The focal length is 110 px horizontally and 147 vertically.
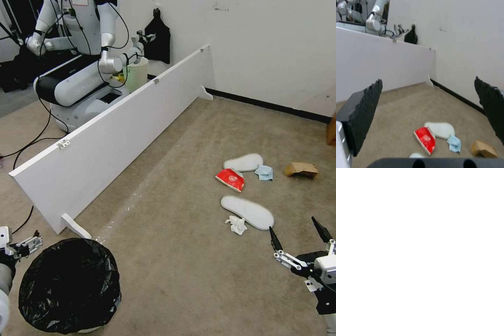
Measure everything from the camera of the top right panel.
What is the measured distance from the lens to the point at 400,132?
79.1 centimetres

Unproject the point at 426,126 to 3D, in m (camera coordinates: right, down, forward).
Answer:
(0.053, 0.243, 0.863)

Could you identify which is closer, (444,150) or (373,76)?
(444,150)

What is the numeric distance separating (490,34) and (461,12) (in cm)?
44.6

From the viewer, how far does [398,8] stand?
85.79 inches

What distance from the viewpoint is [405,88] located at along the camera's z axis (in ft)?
4.606

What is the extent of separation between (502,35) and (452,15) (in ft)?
2.147

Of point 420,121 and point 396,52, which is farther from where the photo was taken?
point 396,52

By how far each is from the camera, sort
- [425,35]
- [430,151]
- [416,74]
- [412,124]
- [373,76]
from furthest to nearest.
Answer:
1. [425,35]
2. [416,74]
3. [373,76]
4. [412,124]
5. [430,151]

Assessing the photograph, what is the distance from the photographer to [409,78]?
4.663 ft

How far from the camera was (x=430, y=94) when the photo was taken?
1477mm

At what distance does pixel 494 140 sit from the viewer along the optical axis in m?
1.026

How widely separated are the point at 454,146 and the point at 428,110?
39.9 centimetres

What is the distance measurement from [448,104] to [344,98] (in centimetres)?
106.1

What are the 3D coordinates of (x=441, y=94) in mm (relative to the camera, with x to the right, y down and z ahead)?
(300, 104, 1594)

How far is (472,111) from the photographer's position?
1.396 metres

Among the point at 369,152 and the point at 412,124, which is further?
the point at 412,124

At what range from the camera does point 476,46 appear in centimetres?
145.5

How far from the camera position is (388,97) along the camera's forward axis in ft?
3.663

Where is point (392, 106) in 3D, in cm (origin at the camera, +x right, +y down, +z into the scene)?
(-24.7, 15.0, 102.3)

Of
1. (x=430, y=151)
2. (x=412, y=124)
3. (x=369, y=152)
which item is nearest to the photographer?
(x=369, y=152)

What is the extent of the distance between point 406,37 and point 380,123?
150.0cm

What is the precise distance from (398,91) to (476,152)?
86.3 cm
